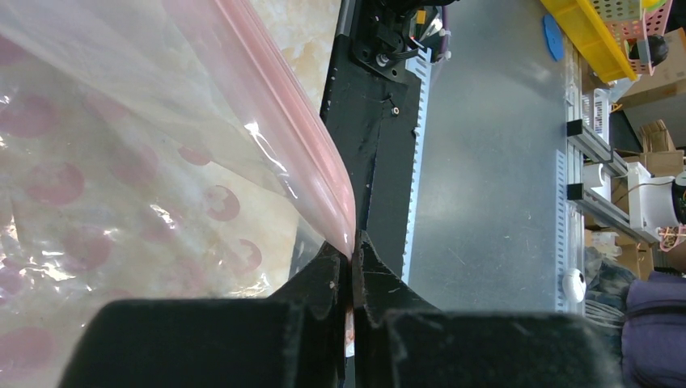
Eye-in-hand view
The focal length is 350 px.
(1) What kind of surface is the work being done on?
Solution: It's a smooth, grey, metallic-looking tabletop.
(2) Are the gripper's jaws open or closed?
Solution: Closed on the plastic's edge
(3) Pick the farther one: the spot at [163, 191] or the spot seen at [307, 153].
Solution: spot at [163, 191]
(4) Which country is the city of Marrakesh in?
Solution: Marrakesh is in Morocco.
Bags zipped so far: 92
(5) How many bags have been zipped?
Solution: 92 bags
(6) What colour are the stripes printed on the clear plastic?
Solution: The plastic has pink dots printed on it, not stripes.
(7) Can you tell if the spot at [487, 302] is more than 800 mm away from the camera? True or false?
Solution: false
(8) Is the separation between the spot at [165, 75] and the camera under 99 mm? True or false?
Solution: false
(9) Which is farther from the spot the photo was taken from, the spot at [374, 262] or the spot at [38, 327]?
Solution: spot at [38, 327]
